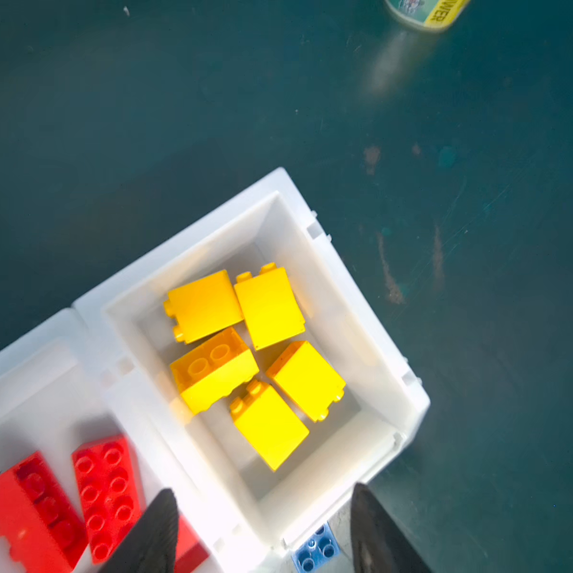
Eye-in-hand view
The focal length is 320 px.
Reading the picture as a north-up map, is the blue brick located at (317, 552) further north than the yellow brick located at (203, 305)?
Answer:
no
If a vertical line is drawn on the image halfway between the blue brick located at (317, 552) and the yellow brick located at (203, 305), is the blue brick located at (317, 552) to its left or right?
Answer:
right
If this image were shown on a transparent display and viewed from its front, is the yellow brick located at (203, 305) to the right or left of the blue brick located at (317, 552)?
Answer:
left
